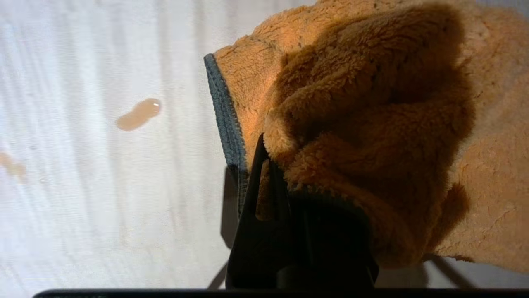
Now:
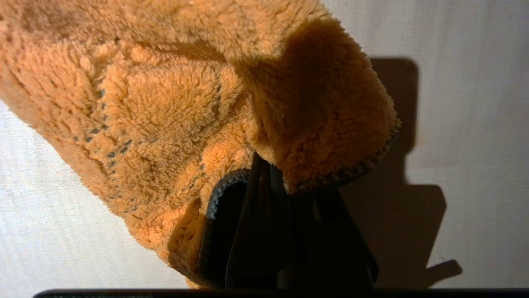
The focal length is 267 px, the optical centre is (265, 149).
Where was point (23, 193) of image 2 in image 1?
[86, 252]
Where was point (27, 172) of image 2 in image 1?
[88, 235]
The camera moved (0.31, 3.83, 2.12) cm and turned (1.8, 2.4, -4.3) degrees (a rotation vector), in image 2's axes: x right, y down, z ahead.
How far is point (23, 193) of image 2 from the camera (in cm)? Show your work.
In image 1: (86, 252)
Lens distortion: small
Without the rotation = (86, 252) rotated by (-1.8, -2.4, 4.3) degrees = (59, 250)
Disparity in y = 250 − 193 = 57 px
Pixels from centre = 250 − 149 = 101 px
Depth = (focal length × move down − pixels from centre × move ahead) / disparity = (267 × 3.83 − 101 × 2.12) / 57 = (1022.61 − 214.12) / 57 = 808.49 / 57 = 14.2 cm
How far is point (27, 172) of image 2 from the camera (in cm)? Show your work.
In image 1: (88, 235)
Lens distortion: small
Without the rotation = (88, 235) rotated by (-1.8, -2.4, 4.3) degrees = (63, 233)
Disparity in y = 233 − 172 = 61 px
Pixels from centre = 233 − 149 = 84 px
Depth = (focal length × move down − pixels from centre × move ahead) / disparity = (267 × 3.83 − 84 × 2.12) / 61 = (1022.61 − 178.08) / 61 = 844.53 / 61 = 13.8 cm
